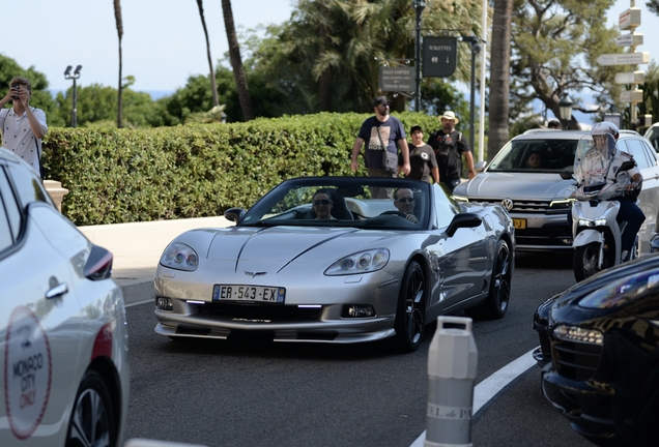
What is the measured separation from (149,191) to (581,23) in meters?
52.2

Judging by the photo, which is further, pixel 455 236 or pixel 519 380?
pixel 455 236

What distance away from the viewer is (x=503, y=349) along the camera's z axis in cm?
847

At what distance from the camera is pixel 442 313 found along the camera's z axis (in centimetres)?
888

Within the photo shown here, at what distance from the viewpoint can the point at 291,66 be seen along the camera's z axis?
46.1m

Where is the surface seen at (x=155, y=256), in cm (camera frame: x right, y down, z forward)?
(-219, 41, 1455)

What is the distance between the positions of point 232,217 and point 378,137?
256 inches

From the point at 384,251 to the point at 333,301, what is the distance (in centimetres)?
58

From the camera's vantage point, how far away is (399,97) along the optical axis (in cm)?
4291

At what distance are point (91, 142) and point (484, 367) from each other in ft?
29.1

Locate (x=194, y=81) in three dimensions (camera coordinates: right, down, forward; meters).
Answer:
(-7.86, -8.28, 67.00)

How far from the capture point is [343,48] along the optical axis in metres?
43.3

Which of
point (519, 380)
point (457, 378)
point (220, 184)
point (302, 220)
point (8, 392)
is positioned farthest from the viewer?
point (220, 184)

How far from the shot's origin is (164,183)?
16.9 m

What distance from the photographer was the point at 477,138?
5231 centimetres

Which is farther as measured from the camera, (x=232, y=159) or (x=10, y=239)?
(x=232, y=159)

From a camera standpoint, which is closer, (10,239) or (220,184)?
(10,239)

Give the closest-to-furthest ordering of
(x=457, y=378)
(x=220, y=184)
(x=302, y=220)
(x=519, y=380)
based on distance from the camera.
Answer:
(x=457, y=378), (x=519, y=380), (x=302, y=220), (x=220, y=184)

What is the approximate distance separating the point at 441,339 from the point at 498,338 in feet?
16.4

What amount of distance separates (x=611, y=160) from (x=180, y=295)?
17.7ft

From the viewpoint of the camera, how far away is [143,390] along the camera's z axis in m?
6.80

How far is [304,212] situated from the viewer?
30.0ft

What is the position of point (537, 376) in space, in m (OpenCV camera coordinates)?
(1.33, 0.97, 7.35)
